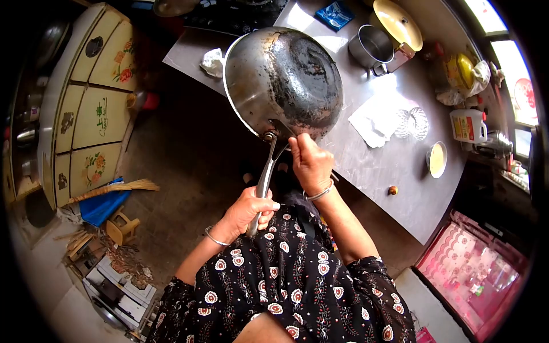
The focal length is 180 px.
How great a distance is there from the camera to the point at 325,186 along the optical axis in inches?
12.63

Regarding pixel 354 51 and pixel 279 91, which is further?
pixel 354 51

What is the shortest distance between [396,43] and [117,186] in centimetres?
182.1

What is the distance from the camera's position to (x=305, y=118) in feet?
1.008

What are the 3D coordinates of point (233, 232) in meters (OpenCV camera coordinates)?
(-0.079, 0.119, 0.321)

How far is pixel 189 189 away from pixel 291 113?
1223 mm

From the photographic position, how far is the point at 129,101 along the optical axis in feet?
2.565

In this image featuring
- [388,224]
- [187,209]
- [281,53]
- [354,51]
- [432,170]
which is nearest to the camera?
[281,53]

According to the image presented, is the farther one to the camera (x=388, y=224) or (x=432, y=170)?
(x=388, y=224)

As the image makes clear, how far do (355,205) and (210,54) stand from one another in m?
1.458

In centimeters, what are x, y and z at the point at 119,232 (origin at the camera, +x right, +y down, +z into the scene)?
(-145.3, 58.1, 109.6)

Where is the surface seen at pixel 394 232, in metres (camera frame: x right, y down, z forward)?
(1.299, 0.666, 1.493)

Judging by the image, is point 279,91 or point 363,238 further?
point 363,238

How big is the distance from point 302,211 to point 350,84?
43.1 cm

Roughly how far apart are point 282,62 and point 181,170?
1233 mm

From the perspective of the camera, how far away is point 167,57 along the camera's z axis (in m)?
0.421

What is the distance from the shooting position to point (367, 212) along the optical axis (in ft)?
4.650

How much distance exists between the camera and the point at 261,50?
257 millimetres

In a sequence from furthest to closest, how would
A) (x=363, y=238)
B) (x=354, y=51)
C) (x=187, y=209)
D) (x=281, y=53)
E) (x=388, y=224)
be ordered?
(x=388, y=224) → (x=187, y=209) → (x=354, y=51) → (x=363, y=238) → (x=281, y=53)

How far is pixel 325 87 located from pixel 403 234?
2005 millimetres

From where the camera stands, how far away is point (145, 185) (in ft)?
3.865

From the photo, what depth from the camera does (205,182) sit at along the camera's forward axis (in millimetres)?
1264

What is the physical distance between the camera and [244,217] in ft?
1.029
